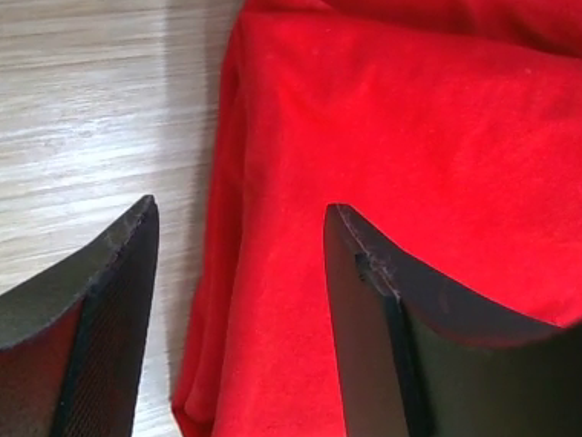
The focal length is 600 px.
Where does the red cloth near (487, 149) sit, left or right, with respect to the gripper?
right

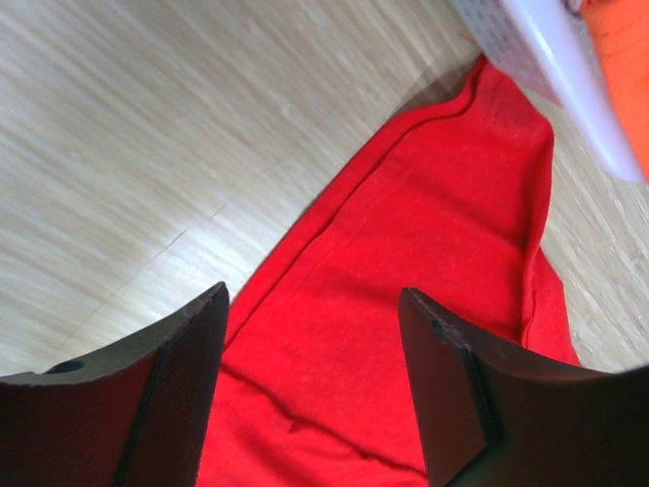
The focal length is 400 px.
Where does the red hem near (359, 166) sit, left or right, with respect to the gripper?
right

